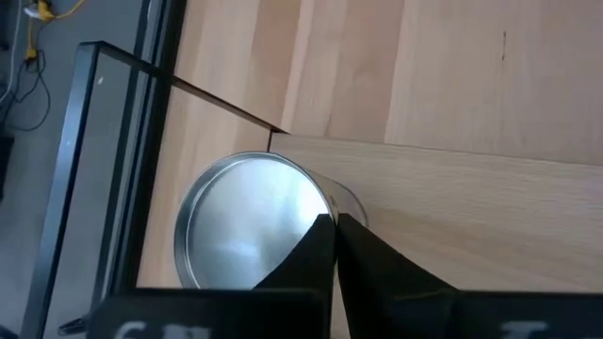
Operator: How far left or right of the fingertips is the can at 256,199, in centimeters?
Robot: left 2.9
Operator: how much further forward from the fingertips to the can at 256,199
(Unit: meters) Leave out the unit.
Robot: 0.013
